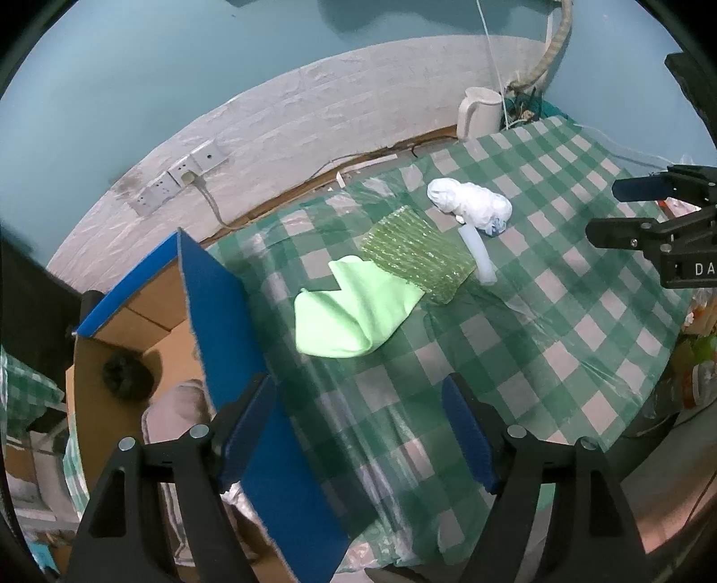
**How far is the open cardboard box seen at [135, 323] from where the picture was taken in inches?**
About 10.2 inches.

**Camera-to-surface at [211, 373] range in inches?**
About 5.9 inches.

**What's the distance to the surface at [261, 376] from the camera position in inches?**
About 4.0 inches.

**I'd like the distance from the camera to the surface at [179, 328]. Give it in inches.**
About 11.8 inches.

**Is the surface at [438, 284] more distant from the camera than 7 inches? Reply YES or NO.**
YES.

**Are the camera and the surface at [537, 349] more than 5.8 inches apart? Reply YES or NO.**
YES.

